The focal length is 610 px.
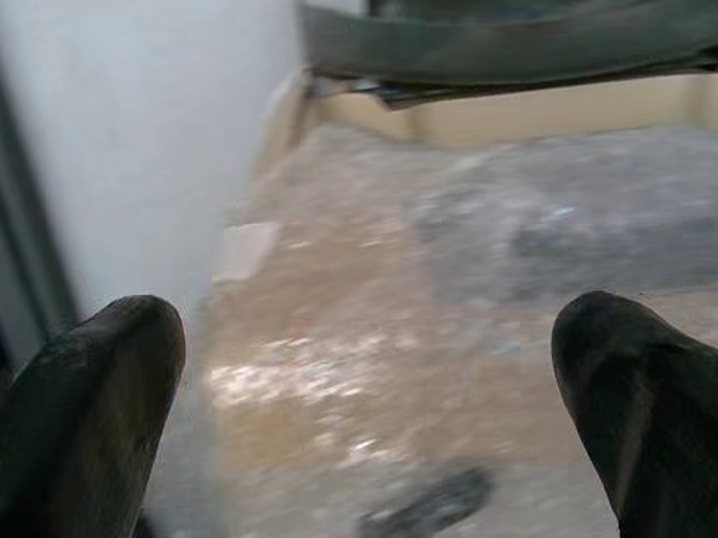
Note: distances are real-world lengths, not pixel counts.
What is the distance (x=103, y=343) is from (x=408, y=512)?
17.1 centimetres

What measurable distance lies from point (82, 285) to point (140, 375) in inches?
28.55

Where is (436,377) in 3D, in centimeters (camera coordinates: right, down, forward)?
(2.8, 4.0, 21.7)

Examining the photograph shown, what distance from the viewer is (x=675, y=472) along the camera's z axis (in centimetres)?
7.0

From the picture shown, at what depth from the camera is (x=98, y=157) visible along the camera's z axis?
67.6 cm

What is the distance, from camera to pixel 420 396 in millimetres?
216

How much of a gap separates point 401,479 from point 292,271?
0.096m

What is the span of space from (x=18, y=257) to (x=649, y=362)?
2.528ft

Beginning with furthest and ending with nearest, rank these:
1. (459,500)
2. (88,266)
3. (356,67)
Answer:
1. (88,266)
2. (356,67)
3. (459,500)

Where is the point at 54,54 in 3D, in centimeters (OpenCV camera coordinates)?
(-32.4, -22.9, 63.1)

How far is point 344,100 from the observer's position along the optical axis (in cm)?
49.9

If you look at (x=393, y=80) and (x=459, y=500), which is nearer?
(x=459, y=500)

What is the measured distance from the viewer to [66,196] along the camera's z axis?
0.692 metres

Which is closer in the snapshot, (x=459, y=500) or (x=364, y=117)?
(x=459, y=500)

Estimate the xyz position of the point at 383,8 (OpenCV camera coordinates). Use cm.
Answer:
(1.9, -20.7, 48.4)

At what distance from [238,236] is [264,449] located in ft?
0.329

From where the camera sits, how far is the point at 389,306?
239mm

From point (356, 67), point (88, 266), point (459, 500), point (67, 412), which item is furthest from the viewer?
point (88, 266)

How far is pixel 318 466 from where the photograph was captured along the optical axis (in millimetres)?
222

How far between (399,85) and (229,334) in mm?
332

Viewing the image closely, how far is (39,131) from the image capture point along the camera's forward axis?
661mm

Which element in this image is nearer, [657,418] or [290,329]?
[657,418]

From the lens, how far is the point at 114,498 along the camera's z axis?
0.237ft
